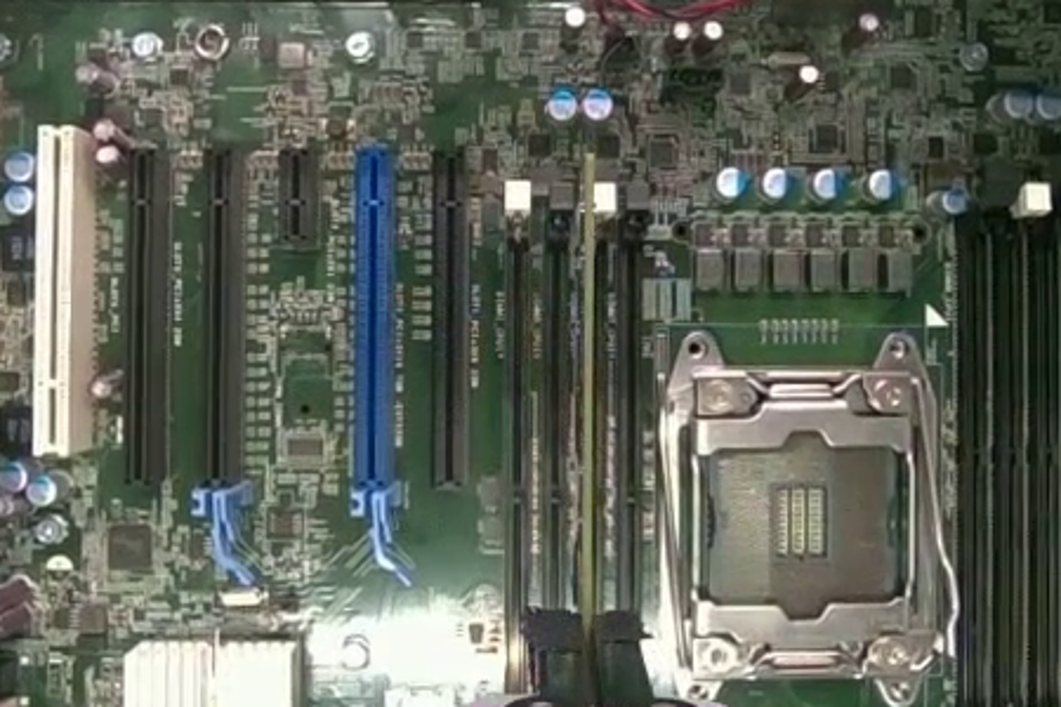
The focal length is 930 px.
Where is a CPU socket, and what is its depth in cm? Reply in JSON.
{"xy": [807, 566], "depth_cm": 25.2}
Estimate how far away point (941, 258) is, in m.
0.257
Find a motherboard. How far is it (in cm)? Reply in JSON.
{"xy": [392, 331], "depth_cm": 25.3}
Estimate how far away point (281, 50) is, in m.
0.255
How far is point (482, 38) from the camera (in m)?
0.257
